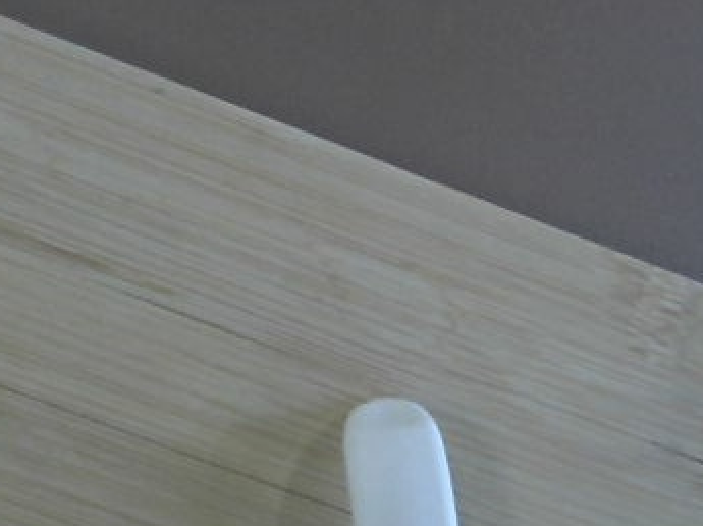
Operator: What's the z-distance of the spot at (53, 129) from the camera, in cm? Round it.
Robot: 17 cm
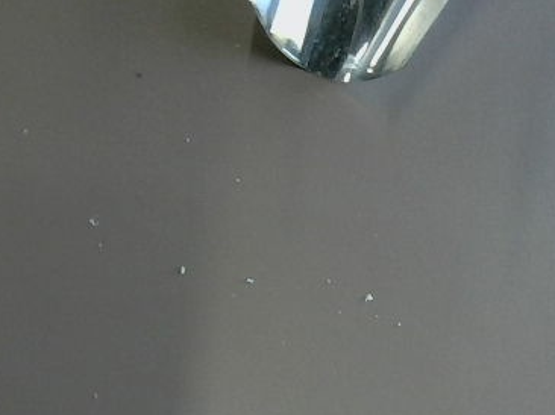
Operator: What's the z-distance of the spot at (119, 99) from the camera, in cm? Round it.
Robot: 31 cm
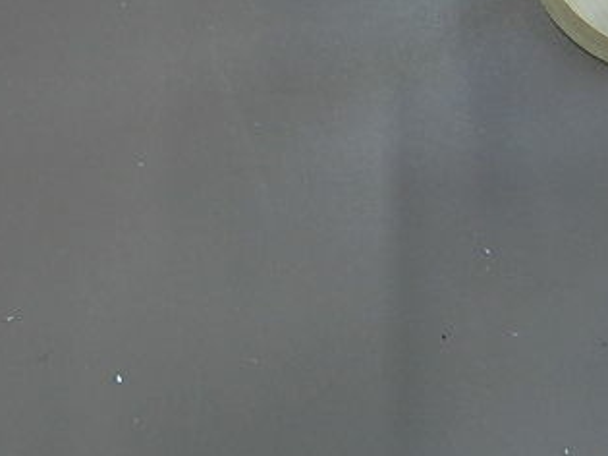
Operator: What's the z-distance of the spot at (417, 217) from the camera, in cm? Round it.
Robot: 41 cm
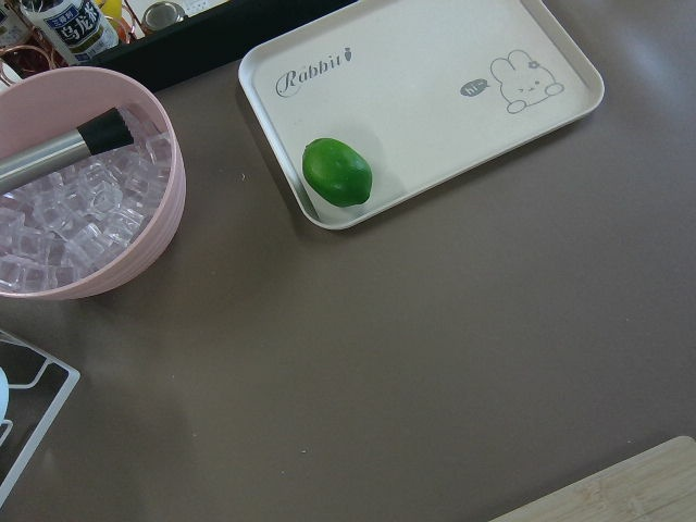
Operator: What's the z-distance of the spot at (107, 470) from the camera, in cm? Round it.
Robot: 41 cm
